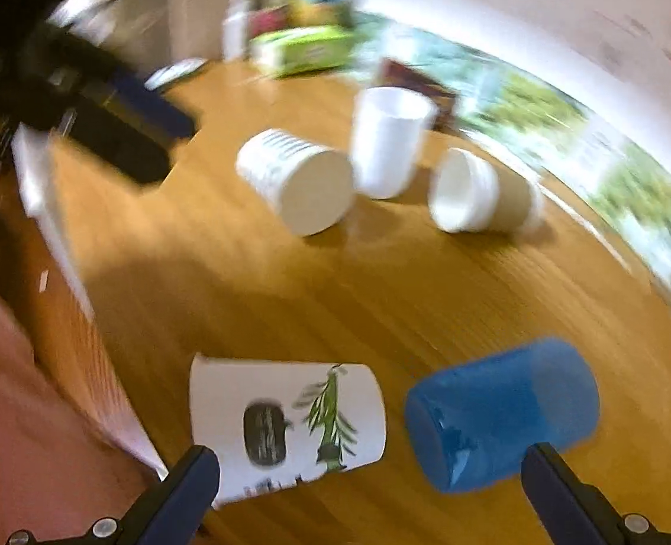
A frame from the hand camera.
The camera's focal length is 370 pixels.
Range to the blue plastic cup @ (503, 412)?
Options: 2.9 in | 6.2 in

6.2 in

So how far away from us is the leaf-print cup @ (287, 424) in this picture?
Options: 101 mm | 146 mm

146 mm

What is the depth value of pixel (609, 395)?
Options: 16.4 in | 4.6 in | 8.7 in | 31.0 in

8.7 in

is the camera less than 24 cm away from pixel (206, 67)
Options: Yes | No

No

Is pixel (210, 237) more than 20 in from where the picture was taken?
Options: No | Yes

No

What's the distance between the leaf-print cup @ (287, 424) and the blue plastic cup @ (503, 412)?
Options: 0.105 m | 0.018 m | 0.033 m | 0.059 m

0.105 m

